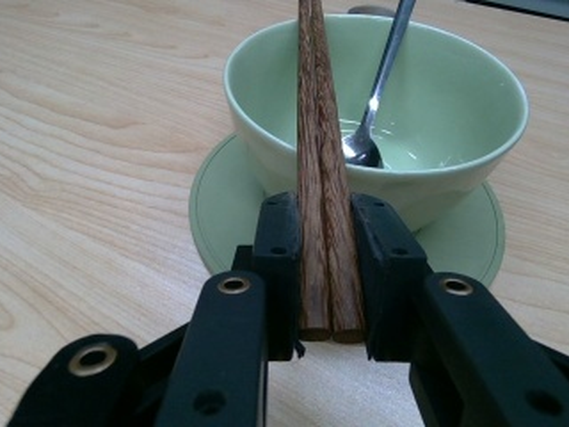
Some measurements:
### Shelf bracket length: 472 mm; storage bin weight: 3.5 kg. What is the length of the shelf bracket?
472 mm

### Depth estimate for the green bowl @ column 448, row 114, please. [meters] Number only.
0.191

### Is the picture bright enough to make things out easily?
Yes, the scene is lit well enough to see the objects clearly, though the image is a little soft.

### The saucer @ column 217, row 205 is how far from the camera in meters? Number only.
0.196

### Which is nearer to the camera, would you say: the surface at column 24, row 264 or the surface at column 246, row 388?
surface at column 246, row 388

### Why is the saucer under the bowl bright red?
The saucer isn't red; it is pale green.

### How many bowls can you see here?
There is one bowl.

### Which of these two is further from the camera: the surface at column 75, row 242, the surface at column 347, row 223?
surface at column 75, row 242

